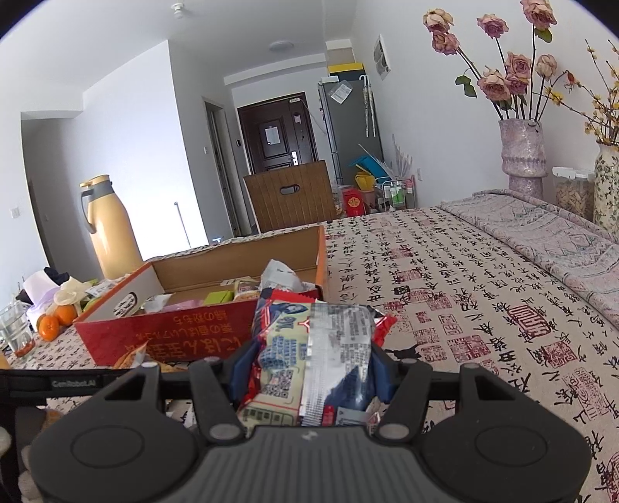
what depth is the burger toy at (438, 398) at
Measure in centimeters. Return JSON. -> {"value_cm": null}
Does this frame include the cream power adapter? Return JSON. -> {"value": false}
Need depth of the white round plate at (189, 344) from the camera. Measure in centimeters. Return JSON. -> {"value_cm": null}
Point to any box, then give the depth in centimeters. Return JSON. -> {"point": [174, 333], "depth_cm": 26}
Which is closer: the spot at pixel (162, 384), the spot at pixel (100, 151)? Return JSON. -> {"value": "spot at pixel (162, 384)"}
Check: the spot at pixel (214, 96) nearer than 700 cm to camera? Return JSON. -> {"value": true}
